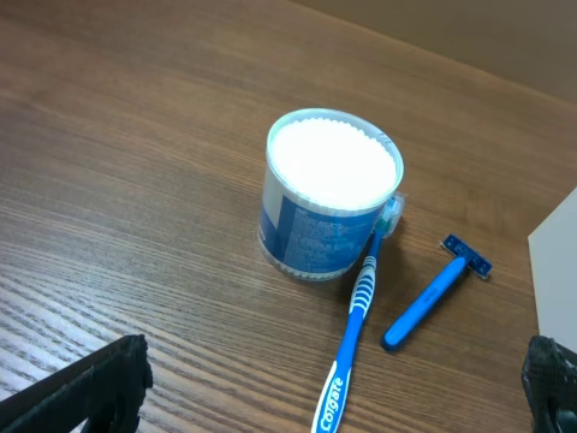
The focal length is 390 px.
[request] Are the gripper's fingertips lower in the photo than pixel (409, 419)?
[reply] nope
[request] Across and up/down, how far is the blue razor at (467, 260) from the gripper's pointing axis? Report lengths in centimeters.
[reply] right 9.8 centimeters, then down 8.8 centimeters
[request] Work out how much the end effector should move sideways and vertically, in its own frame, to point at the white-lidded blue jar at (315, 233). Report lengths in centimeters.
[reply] left 1.3 centimeters, then down 3.5 centimeters
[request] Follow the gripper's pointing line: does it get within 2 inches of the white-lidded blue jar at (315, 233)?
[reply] yep
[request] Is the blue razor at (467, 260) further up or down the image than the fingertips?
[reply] up
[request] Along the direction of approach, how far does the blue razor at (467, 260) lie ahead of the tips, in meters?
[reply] 0.183 meters
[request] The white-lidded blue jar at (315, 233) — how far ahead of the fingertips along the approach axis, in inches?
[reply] 5.0 inches
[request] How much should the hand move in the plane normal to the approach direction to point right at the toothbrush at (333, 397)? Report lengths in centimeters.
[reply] left 0.2 centimeters, then down 11.0 centimeters
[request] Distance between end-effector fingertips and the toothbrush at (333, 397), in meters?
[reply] 0.135 meters
